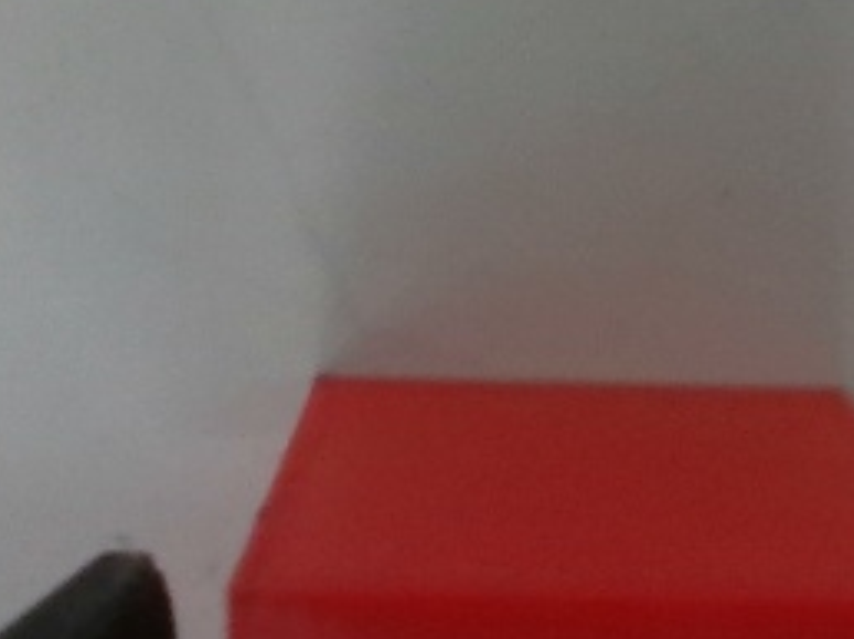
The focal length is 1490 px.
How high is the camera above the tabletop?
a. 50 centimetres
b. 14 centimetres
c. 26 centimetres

b

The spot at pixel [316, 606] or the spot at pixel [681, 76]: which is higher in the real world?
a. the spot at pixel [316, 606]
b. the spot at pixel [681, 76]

a

